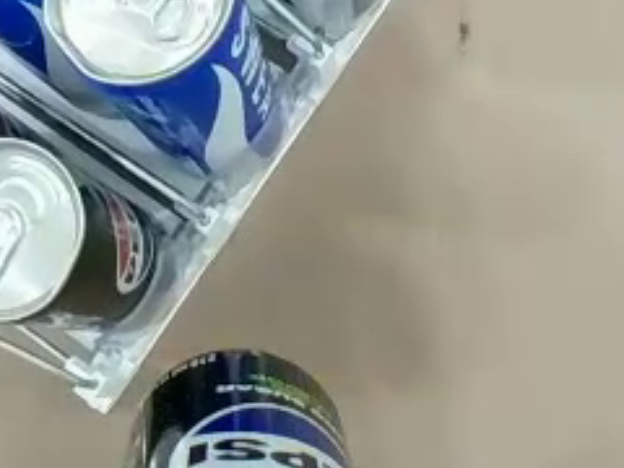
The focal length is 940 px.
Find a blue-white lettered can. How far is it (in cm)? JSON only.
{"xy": [149, 14], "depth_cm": 23.8}
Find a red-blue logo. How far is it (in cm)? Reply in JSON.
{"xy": [266, 456], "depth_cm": 14.8}
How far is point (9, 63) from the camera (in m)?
0.388
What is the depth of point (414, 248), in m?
0.365
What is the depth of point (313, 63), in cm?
36.4
